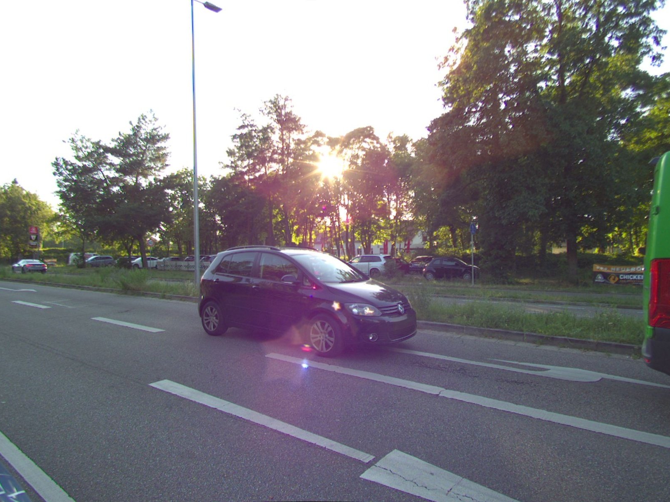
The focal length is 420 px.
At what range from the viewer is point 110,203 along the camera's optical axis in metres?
36.9

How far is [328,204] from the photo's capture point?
47.3 meters

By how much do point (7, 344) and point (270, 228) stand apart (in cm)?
4900

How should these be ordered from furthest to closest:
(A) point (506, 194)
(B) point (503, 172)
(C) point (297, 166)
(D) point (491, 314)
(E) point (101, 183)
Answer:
(C) point (297, 166) → (E) point (101, 183) → (A) point (506, 194) → (B) point (503, 172) → (D) point (491, 314)

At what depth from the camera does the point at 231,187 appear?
52795mm

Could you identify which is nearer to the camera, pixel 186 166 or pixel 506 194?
pixel 506 194

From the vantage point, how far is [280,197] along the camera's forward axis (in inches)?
2309

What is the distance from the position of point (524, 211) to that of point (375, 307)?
1574 centimetres

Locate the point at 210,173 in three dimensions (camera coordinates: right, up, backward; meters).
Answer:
(-16.56, 9.94, -54.58)

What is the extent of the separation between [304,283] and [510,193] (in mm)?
17934

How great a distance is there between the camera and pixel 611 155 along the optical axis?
19.2 meters

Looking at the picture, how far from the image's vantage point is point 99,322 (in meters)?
9.02

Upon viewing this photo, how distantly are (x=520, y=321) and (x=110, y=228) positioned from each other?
1450 inches

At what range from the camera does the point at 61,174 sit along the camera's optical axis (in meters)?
35.3

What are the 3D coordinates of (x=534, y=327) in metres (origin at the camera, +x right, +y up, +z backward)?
(3.34, -1.25, -7.20)

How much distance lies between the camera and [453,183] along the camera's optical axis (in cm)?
2608

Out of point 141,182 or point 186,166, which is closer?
point 141,182

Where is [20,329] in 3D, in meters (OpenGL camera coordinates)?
(-6.42, -1.57, -8.21)

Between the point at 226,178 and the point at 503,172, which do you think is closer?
the point at 503,172

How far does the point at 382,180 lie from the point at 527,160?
76.6 ft

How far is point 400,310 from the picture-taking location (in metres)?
6.05

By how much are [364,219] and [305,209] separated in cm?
626

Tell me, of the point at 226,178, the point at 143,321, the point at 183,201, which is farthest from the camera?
the point at 183,201
